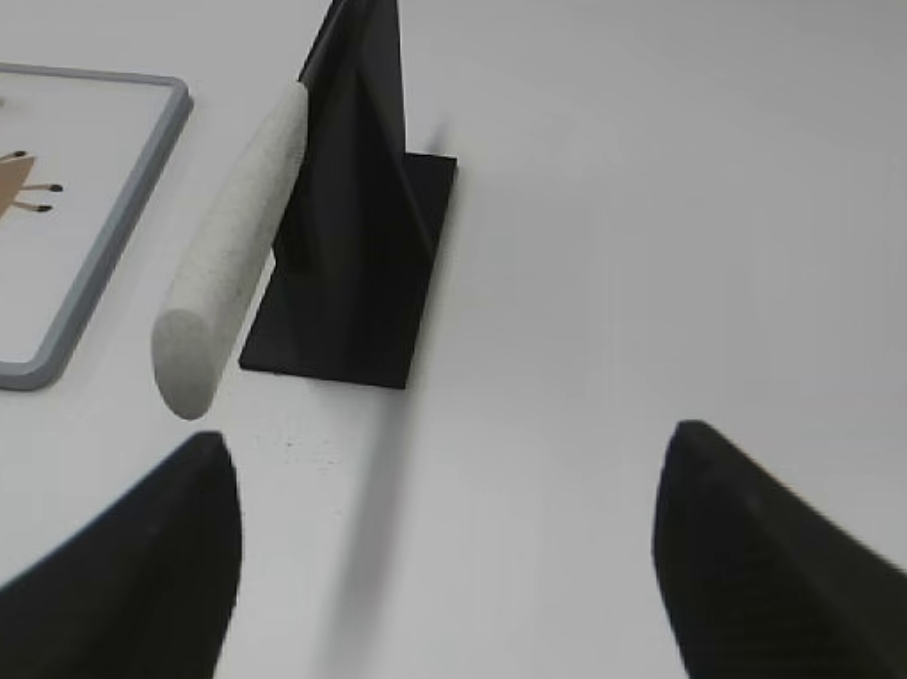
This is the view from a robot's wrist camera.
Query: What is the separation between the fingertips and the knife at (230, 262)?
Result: 14.7 centimetres
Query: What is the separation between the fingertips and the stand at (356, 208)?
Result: 27.1 centimetres
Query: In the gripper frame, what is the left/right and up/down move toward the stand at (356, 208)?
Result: 3.7 centimetres to the left; 4.0 centimetres down
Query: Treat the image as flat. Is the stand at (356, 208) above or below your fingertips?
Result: above
